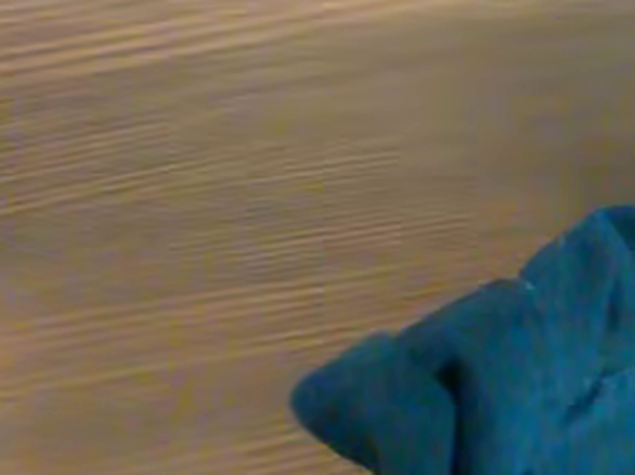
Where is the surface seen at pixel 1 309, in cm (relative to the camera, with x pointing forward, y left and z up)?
(18.3, 6.5, -1.5)

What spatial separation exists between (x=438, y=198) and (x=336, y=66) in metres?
0.04

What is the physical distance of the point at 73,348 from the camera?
0.18m

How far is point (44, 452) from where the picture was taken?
178 mm

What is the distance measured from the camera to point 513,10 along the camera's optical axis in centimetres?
18.0

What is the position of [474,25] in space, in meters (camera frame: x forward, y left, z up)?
(0.181, -0.037, 0.050)

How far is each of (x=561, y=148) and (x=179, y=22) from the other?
0.301 feet

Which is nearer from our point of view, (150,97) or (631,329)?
(631,329)

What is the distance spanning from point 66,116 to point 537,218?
0.11 m

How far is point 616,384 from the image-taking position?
0.522 ft

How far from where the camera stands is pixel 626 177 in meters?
0.17

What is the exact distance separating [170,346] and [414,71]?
0.267 feet

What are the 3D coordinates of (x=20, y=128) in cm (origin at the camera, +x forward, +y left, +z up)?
(18.7, 6.3, 2.4)

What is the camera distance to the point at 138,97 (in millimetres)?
186

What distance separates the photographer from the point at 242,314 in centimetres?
17.7

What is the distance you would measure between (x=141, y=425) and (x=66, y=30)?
0.09m

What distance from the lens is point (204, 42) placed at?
0.611ft

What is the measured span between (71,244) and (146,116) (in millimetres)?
32

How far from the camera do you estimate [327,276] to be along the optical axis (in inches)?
6.95

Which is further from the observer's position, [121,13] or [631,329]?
[121,13]
